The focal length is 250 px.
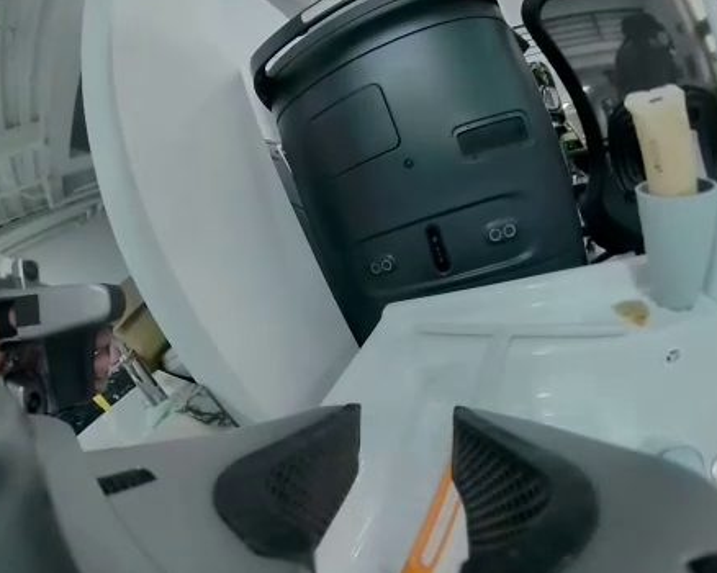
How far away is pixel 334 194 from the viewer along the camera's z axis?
0.46 meters

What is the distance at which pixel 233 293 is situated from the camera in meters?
0.33

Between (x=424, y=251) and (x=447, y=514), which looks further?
(x=424, y=251)

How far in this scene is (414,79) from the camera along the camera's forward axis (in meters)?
0.32

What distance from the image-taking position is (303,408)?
0.38 meters

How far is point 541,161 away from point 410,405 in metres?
0.41

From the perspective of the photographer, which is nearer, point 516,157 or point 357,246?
point 516,157

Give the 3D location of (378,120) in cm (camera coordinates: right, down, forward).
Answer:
(2.6, -27.7, 36.8)

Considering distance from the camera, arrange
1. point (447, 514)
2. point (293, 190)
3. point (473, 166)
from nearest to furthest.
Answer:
point (447, 514), point (473, 166), point (293, 190)

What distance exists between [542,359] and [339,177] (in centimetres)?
42.5

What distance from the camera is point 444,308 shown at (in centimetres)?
31.1

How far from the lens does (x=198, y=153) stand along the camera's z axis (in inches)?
12.01

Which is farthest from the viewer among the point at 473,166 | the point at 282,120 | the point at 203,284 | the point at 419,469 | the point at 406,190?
the point at 282,120

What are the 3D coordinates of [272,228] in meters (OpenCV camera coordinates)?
(-0.142, -0.095, 0.399)

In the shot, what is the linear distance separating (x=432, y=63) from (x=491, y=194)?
23.6 cm

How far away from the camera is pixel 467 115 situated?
31.6cm

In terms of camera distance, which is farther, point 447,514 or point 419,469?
point 419,469

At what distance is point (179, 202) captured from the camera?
11.02 inches

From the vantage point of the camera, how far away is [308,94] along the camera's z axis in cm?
39.8

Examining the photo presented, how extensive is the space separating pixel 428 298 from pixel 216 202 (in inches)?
12.99

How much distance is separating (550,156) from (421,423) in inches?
17.19

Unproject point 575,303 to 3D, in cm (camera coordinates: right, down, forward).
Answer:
(23.1, 1.8, 20.3)

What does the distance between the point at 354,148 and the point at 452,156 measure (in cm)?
17.0
